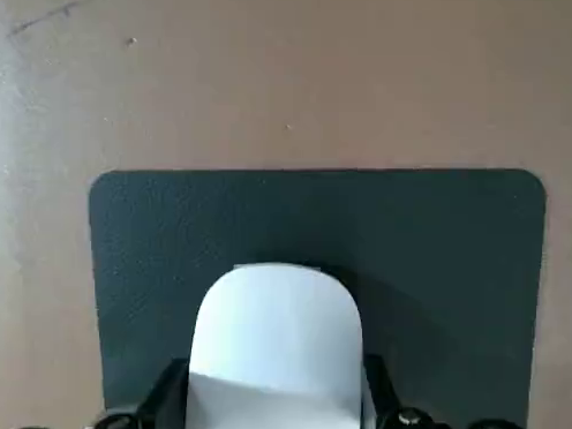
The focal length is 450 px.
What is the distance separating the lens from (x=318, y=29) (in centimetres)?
14.9

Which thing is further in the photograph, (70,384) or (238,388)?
(70,384)

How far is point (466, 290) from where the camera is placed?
0.159m

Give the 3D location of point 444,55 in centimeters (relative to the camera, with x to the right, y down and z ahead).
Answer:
(5.3, -5.3, 14.7)

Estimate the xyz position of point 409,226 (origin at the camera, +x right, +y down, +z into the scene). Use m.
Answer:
(0.044, 0.004, 0.157)

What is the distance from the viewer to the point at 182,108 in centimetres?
15.5

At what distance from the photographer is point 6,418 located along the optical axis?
177mm

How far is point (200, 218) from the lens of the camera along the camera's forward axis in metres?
0.161

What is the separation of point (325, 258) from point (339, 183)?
0.027 meters

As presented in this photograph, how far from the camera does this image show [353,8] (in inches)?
5.79

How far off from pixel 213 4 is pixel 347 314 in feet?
0.370

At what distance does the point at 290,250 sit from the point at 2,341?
115 millimetres

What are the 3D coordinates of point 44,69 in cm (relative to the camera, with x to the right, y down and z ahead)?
(-8.3, -5.0, 15.6)

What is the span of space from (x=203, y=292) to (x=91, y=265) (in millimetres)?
42

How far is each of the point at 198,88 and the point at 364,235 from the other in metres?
0.077

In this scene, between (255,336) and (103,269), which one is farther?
(103,269)

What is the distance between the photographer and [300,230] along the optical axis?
159 millimetres

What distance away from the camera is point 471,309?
6.29 inches

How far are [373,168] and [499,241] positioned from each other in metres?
0.052

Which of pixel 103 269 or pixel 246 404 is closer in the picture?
pixel 246 404

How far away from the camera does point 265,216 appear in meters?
0.159
